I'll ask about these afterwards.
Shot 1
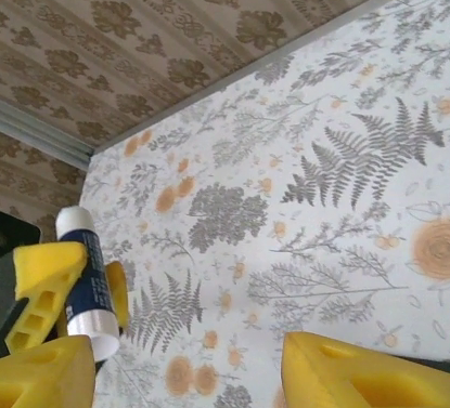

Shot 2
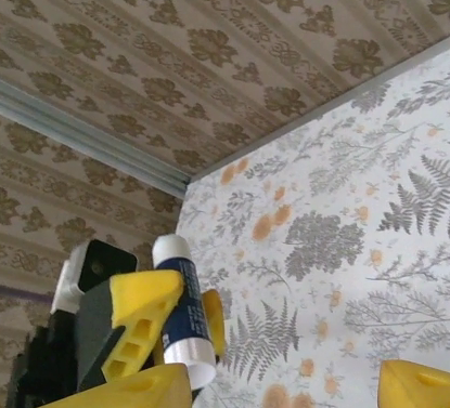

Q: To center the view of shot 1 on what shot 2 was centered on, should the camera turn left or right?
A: left
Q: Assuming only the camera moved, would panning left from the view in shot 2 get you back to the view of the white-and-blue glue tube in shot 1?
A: no
